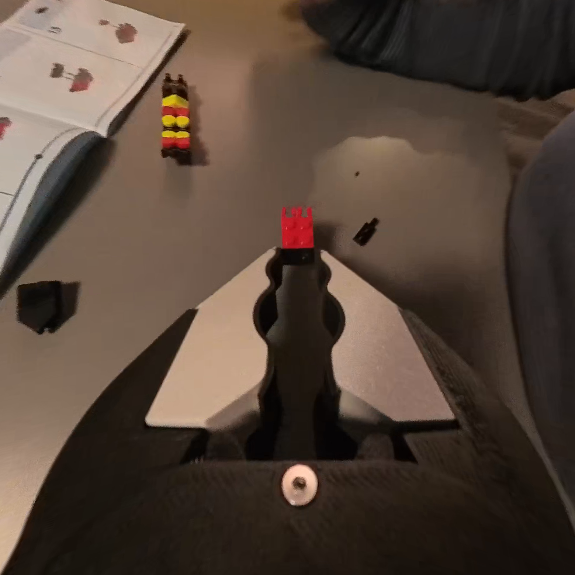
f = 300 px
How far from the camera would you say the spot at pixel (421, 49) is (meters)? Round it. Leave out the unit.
0.25
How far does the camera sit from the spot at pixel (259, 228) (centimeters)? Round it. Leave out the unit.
18
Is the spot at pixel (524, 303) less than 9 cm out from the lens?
no
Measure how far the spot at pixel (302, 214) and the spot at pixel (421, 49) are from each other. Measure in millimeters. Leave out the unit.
225
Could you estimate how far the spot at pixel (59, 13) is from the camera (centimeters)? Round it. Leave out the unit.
22
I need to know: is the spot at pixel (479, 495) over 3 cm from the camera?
yes
